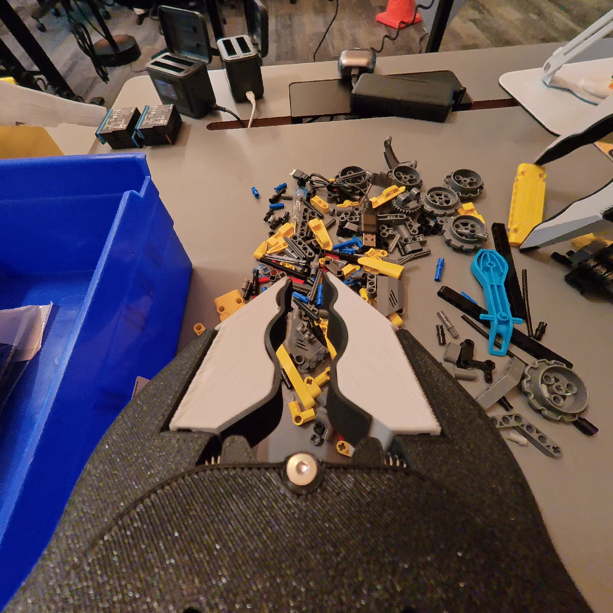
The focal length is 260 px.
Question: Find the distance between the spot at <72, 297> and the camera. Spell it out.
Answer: Twenty-four centimetres.

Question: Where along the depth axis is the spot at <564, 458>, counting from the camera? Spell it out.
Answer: Seventeen centimetres.

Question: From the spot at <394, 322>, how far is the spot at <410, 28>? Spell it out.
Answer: Three hundred twenty-six centimetres.

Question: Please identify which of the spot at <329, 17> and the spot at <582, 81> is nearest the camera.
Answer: The spot at <582, 81>.

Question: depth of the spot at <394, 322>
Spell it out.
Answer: Twenty-one centimetres.

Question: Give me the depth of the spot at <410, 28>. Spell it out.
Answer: Two hundred twenty-three centimetres.

